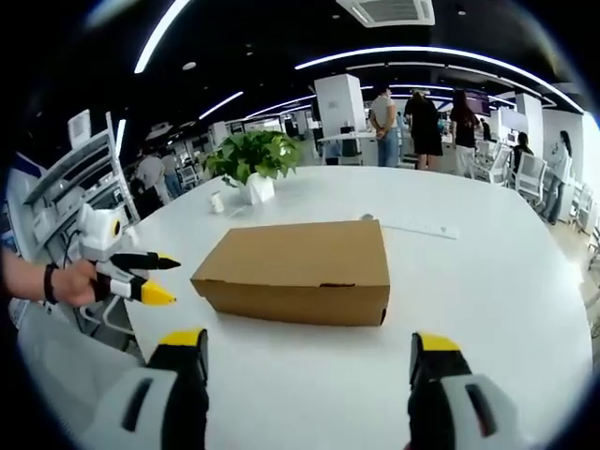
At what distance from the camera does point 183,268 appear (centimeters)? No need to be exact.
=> It's 47 centimeters away.
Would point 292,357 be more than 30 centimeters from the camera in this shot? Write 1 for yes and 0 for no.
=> 0
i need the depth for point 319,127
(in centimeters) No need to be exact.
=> The camera is 513 centimeters from point 319,127.
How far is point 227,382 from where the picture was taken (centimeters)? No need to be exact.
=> I'd say 21 centimeters.
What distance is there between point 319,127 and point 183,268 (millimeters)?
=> 5822 millimeters or so.
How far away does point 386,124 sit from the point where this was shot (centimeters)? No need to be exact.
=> Roughly 211 centimeters from the viewpoint.
